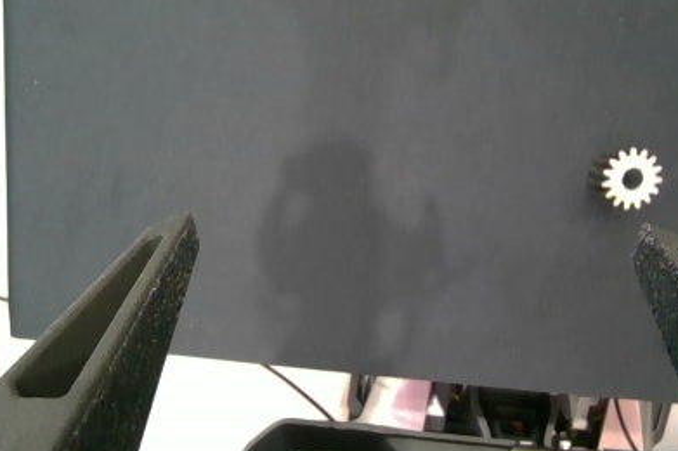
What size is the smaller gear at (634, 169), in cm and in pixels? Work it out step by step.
Real size ≈ 4.2 cm
Edge pixels: (606, 198), (650, 154)
Apparent size = √((650 − 606)² + (198 − 154)²) = 62 px
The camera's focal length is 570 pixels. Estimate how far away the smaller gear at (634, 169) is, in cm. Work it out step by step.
Distance from the camera = focal length × real size ÷ apparent size = 570 × 4.2 ÷ 62 = 38.6 cm
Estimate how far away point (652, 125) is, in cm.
40.3
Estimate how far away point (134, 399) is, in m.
0.092
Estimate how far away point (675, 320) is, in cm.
10.8
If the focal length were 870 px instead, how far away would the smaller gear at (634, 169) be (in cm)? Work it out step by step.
Distance from the camera = focal length × real size ÷ apparent size = 870 × 4.2 ÷ 62 = 58.9 cm
